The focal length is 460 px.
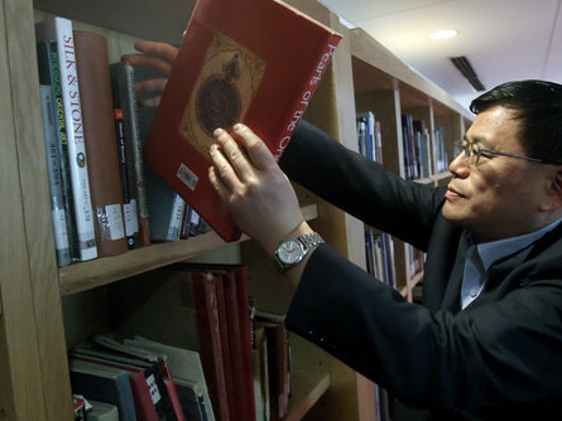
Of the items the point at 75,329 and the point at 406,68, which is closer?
the point at 75,329

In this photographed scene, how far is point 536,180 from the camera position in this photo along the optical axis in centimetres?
94

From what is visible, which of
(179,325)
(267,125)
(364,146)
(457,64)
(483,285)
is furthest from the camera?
(457,64)

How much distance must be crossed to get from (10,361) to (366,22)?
2300 mm

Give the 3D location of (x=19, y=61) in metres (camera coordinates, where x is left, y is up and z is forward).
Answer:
(0.28, 0.16, 0.49)

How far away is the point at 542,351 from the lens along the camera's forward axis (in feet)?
2.37

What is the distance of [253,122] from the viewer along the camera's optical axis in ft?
2.10

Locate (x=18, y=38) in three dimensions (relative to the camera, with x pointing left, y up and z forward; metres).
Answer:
(0.28, 0.18, 0.49)

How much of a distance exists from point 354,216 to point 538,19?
6.79ft

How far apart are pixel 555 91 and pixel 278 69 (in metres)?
0.67

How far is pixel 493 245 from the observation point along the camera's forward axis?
1.03 meters

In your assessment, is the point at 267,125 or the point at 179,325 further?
the point at 179,325

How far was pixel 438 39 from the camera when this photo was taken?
9.05ft

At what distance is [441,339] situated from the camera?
2.32ft

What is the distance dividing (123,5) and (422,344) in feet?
2.57

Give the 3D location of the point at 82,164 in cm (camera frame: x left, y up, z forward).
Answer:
(25, 6, 58)

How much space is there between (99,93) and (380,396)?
1.57 meters

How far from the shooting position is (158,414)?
0.68 m

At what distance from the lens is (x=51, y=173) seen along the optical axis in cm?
55

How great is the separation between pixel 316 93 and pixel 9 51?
0.80 metres

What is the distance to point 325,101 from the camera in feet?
3.84

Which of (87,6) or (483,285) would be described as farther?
(483,285)

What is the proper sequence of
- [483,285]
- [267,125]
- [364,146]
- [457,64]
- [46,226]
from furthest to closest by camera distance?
[457,64] > [364,146] > [483,285] > [267,125] > [46,226]
